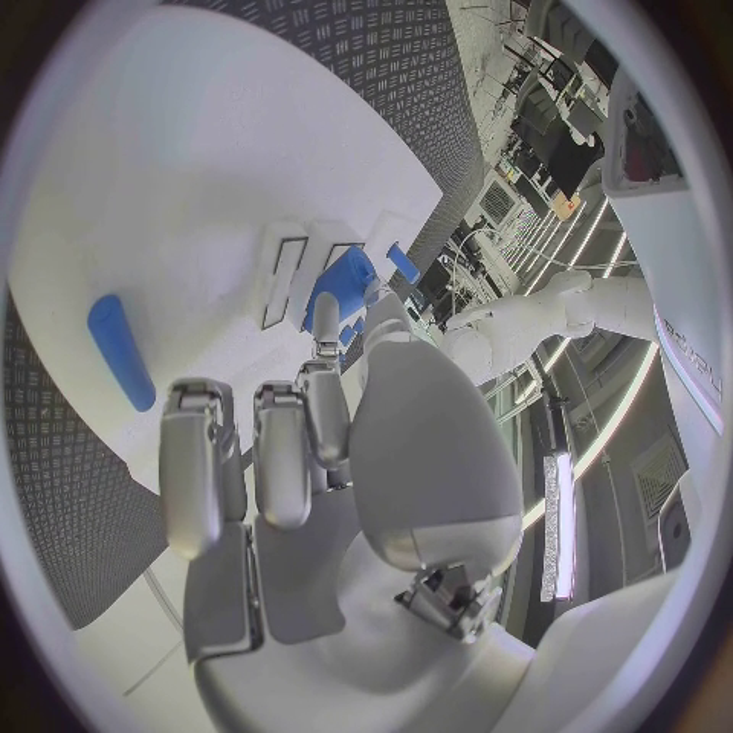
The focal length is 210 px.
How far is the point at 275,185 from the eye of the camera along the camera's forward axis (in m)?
0.078

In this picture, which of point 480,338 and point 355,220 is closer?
point 355,220

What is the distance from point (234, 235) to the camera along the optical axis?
3.10 inches

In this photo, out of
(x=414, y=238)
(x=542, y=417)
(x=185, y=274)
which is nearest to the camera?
(x=185, y=274)

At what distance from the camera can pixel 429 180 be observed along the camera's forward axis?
0.652 ft

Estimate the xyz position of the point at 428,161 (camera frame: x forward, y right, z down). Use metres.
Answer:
(0.165, 0.072, -0.169)

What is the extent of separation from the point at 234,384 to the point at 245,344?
0.136 ft

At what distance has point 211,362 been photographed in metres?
0.120

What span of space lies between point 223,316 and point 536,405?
9.656 ft

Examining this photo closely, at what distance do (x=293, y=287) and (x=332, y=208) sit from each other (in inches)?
1.93

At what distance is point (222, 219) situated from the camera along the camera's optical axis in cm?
6.8

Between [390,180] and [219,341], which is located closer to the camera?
[219,341]

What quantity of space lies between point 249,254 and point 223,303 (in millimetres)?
27

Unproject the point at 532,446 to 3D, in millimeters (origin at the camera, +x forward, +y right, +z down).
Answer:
(1740, 1922, 720)

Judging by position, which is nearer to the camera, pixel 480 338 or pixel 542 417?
pixel 480 338

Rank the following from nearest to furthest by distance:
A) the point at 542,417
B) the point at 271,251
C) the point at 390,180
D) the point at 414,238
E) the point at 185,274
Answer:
the point at 185,274 < the point at 271,251 < the point at 390,180 < the point at 414,238 < the point at 542,417

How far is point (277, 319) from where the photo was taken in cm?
13.4

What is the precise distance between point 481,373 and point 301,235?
33.0 centimetres

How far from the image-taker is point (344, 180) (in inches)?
4.31

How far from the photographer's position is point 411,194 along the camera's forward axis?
189mm

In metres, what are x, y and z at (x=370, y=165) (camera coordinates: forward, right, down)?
(0.115, 0.008, -0.109)

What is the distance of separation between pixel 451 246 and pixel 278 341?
799 millimetres

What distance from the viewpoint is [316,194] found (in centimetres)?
10.2
